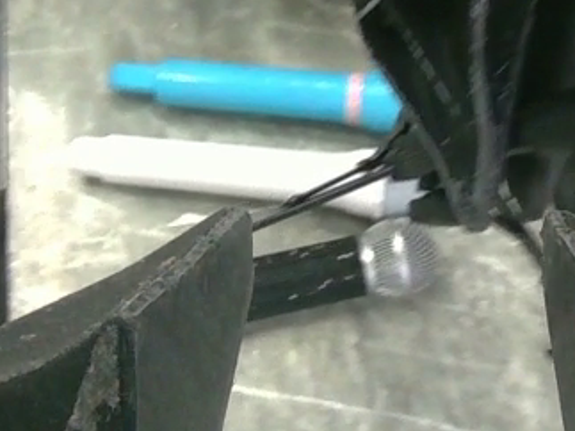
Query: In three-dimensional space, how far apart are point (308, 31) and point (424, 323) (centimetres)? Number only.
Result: 23.0
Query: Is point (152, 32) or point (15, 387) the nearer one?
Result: point (15, 387)
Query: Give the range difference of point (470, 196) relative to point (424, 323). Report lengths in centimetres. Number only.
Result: -27.4
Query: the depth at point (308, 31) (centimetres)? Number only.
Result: 57.5
